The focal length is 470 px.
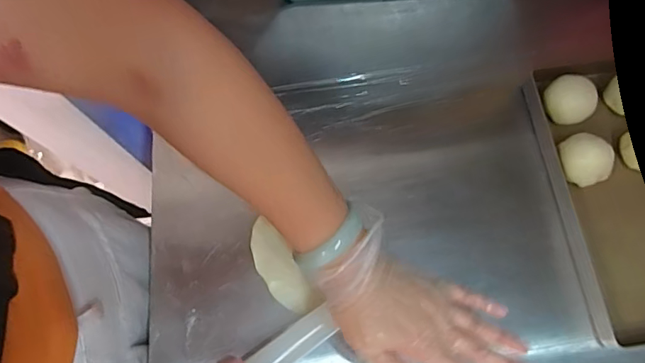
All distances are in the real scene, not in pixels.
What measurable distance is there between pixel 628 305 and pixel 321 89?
14.50 inches

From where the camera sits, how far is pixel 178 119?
24.4 centimetres

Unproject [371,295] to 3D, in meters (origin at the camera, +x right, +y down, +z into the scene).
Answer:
(0.037, 0.087, 0.361)

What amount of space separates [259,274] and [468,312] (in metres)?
0.195

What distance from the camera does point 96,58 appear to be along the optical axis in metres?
0.202

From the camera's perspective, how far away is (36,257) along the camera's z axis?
33.1 cm

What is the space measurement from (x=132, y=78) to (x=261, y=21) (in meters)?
0.389

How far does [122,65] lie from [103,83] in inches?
0.78

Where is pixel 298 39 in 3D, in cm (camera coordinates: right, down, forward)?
(-3.1, -18.5, 61.3)

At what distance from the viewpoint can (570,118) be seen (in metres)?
0.486

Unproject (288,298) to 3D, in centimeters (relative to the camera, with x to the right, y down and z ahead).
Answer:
(-3.2, 11.0, 44.7)

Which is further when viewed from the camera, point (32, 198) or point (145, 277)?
point (145, 277)

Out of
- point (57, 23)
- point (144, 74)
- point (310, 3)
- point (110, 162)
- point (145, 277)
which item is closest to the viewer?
point (57, 23)

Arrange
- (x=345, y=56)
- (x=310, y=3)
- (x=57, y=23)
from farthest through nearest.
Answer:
(x=345, y=56)
(x=310, y=3)
(x=57, y=23)

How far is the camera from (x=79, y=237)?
40.0cm

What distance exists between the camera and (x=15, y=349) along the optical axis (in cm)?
29.9

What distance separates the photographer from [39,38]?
18.0 cm

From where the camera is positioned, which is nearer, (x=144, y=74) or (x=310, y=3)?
(x=144, y=74)

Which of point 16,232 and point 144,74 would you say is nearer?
point 144,74

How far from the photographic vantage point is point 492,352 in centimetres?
36.6

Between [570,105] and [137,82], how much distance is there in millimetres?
426

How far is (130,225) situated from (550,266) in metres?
0.647

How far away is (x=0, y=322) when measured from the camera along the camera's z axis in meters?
0.295
